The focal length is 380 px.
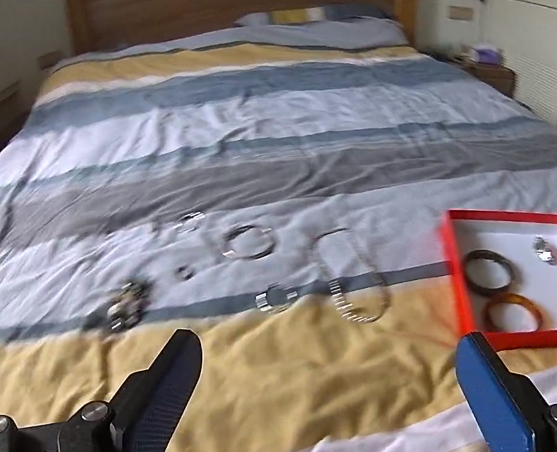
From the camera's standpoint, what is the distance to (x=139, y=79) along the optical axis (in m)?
1.355

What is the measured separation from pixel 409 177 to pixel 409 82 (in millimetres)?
659

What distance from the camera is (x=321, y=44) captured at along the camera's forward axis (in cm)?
152.8

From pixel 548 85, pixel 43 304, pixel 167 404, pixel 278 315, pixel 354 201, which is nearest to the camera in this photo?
pixel 167 404

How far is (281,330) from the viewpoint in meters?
0.391

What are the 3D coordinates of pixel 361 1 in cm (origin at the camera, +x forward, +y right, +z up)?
(170.2, 40.1, 119.2)

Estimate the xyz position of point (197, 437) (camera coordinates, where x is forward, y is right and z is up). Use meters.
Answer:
(0.297, -0.079, -0.188)

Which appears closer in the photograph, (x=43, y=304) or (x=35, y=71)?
(x=43, y=304)

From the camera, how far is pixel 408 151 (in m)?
0.703

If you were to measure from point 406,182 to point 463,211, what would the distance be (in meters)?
0.148

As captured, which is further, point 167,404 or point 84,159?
point 84,159

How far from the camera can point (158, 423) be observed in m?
0.081

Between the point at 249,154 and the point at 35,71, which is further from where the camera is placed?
the point at 35,71

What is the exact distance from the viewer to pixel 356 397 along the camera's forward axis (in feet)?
1.032

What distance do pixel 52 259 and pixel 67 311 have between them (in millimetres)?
138

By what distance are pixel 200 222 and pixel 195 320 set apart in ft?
0.624

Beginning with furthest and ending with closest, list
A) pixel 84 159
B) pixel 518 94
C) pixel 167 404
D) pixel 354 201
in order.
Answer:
pixel 518 94
pixel 84 159
pixel 354 201
pixel 167 404

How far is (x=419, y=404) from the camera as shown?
311 mm

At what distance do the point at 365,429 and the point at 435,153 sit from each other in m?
0.566

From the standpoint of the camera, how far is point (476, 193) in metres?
0.558

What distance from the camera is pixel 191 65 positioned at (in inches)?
54.90

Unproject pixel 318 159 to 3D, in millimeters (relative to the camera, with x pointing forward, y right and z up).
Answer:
(702, 74, 125)

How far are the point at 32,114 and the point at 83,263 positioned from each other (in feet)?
3.625
